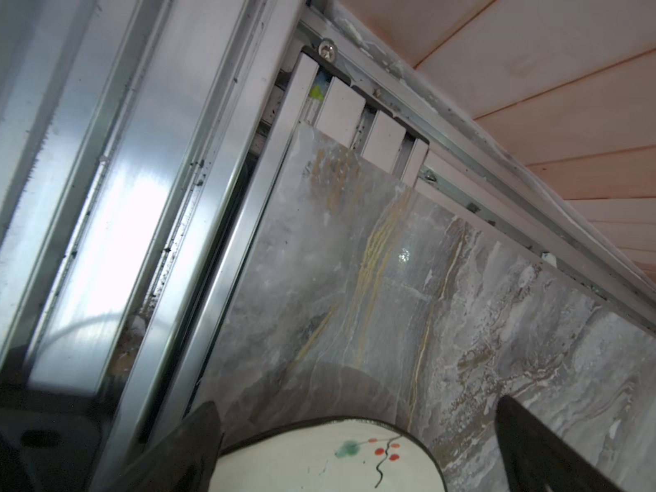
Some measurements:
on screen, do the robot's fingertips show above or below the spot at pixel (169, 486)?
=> In the image, the robot's fingertips are above the spot at pixel (169, 486).
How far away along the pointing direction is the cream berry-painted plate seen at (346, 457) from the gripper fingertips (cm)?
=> 2 cm more.
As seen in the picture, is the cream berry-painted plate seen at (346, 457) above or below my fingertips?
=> In the picture, the cream berry-painted plate seen at (346, 457) is below the fingertips.
